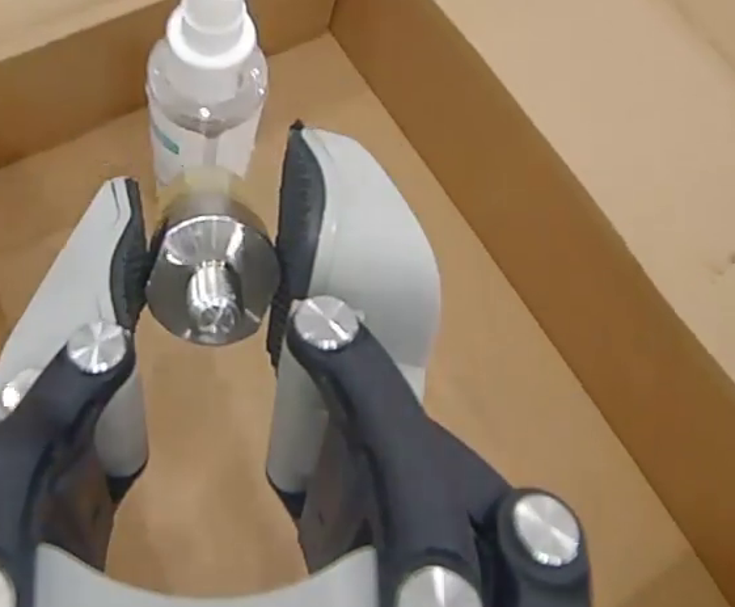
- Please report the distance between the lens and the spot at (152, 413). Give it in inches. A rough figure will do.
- The camera is 10in from the spot at (152, 413).
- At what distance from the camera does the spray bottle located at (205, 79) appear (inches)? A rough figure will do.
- It's roughly 7in from the lens.
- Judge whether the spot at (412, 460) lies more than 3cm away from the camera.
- Yes
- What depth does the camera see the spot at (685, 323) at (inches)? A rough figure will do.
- Around 9in.
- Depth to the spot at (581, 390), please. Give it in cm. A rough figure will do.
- 29cm from the camera.
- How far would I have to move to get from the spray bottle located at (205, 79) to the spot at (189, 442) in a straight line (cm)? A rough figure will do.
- They're about 14cm apart.
